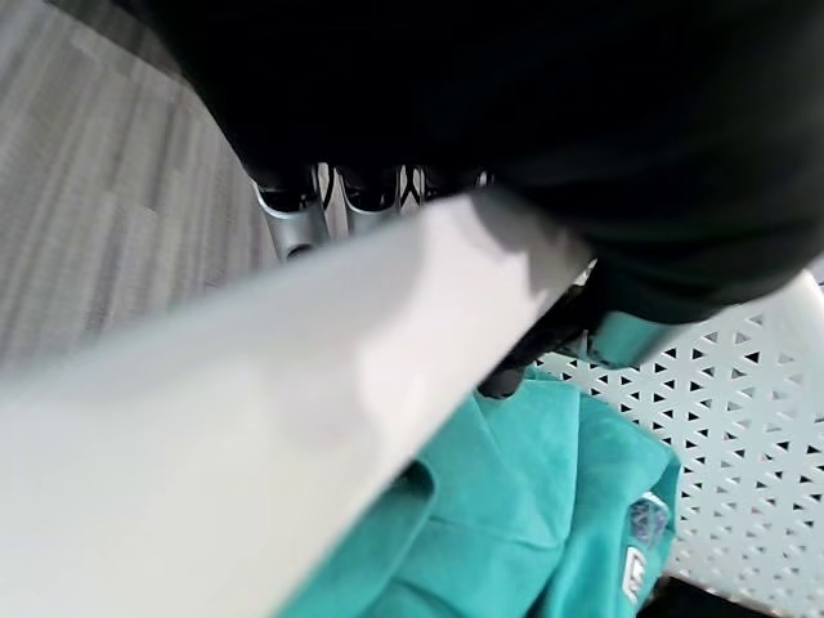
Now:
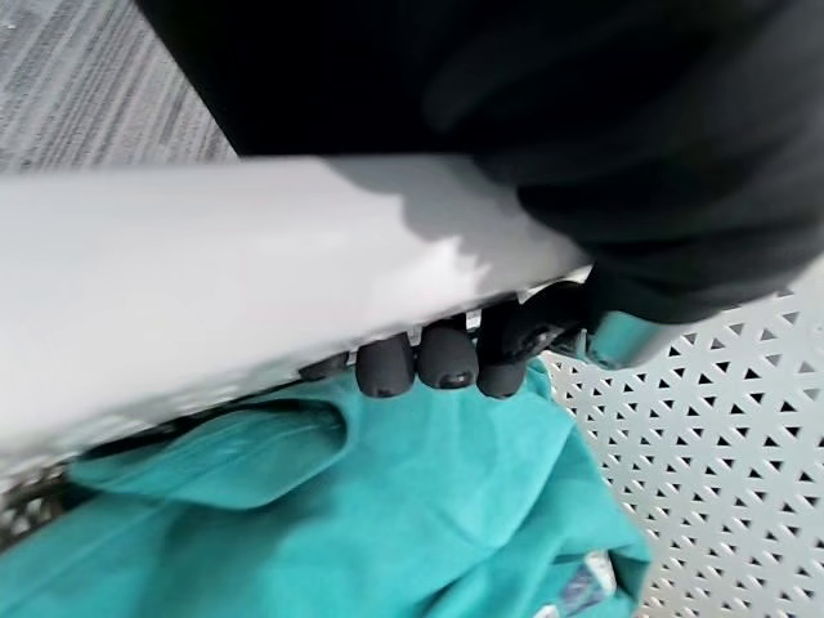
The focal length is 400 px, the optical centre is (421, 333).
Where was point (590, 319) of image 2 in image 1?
on the gripper
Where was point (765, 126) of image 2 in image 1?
on the gripper
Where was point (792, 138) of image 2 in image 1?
on the gripper
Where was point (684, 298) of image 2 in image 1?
on the gripper
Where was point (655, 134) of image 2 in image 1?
on the gripper
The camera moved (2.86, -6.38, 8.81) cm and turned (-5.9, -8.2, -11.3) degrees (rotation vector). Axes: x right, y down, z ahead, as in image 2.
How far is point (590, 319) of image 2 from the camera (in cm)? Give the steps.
In image 1: it moves with the camera, so can't triangulate
Depth by eye ≈ 10.1 cm
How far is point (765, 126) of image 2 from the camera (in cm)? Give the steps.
In image 1: it moves with the camera, so can't triangulate
Depth by eye ≈ 4.3 cm
